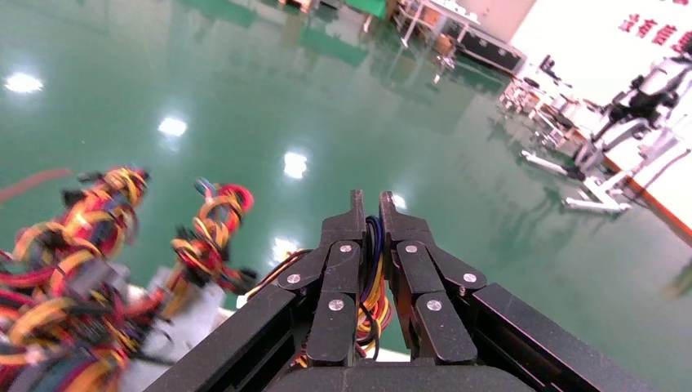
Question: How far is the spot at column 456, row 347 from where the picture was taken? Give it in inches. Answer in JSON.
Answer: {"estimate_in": 3.0}

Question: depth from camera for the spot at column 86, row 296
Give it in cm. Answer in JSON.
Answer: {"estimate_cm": 21.6}

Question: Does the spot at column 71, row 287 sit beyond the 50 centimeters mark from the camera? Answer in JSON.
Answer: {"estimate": false}

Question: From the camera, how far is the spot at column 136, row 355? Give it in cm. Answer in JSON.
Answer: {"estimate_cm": 25.0}

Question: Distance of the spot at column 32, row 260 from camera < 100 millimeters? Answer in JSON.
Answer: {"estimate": false}

